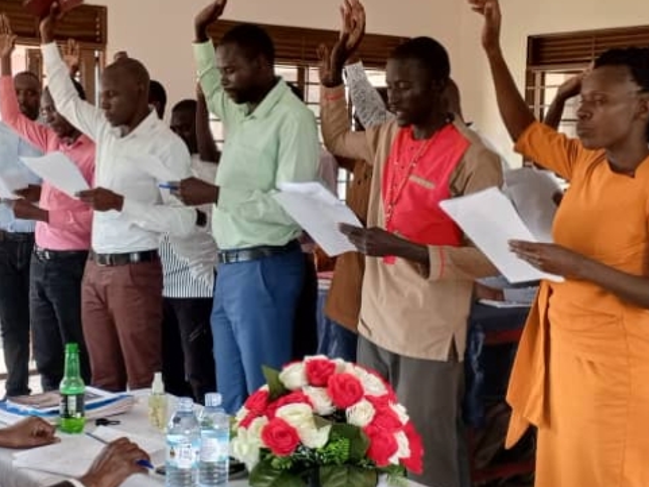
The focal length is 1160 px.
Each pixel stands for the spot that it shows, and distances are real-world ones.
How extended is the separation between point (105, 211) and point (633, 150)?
197 cm

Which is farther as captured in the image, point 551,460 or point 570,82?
point 570,82

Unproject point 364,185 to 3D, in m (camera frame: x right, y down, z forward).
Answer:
(0.12, -0.18, 3.59)

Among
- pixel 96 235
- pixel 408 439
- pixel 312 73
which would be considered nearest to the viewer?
pixel 408 439

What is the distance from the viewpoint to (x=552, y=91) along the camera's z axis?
802cm

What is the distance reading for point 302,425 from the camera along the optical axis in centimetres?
202

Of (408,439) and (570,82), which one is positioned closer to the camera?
(408,439)

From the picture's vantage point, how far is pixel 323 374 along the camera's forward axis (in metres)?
2.14

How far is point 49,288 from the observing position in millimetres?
4686

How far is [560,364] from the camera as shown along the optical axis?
268cm

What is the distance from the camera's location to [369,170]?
357cm

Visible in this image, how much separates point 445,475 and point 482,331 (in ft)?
4.13

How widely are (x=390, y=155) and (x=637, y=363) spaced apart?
0.91 meters

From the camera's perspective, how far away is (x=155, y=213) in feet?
12.8

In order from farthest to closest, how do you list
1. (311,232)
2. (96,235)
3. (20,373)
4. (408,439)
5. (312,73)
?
(312,73) > (20,373) > (96,235) > (311,232) > (408,439)

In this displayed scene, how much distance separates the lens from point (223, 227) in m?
3.61

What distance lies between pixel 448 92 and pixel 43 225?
2.19m

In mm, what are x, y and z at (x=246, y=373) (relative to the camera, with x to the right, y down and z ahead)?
(-244, 404, 3627)

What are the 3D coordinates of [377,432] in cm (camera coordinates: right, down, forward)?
(9, 33, 206)

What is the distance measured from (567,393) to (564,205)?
1.37ft

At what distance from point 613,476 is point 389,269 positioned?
81cm

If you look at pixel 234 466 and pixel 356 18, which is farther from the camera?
pixel 356 18

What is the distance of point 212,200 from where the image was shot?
360 cm
